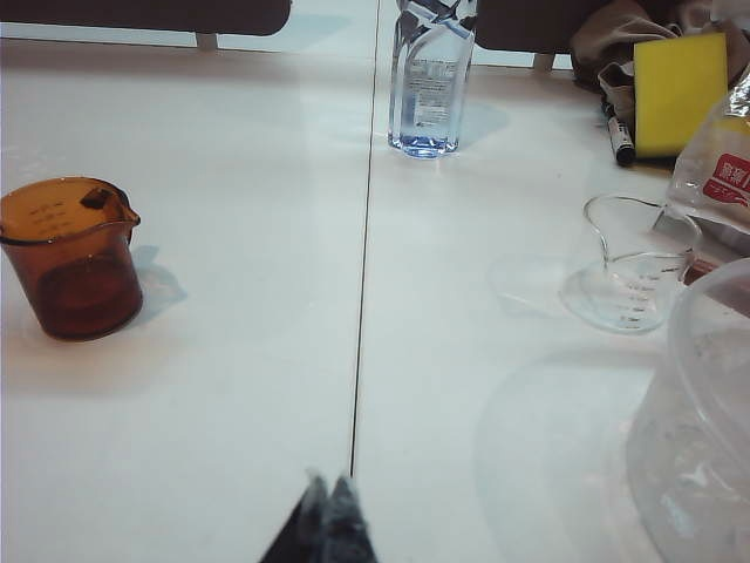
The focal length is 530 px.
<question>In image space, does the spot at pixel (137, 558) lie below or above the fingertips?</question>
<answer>Below.</answer>
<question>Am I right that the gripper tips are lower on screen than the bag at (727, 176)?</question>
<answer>Yes.</answer>
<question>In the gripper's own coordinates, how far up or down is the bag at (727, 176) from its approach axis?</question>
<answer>4.0 cm down.</answer>
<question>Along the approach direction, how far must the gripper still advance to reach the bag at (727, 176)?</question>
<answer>About 26.7 cm.</answer>
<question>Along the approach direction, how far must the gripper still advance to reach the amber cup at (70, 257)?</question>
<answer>About 14.5 cm.</answer>
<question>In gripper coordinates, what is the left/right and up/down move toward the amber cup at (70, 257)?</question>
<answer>13.4 cm left and 3.6 cm down.</answer>
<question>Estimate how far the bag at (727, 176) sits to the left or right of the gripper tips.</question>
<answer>22.3 cm right.</answer>
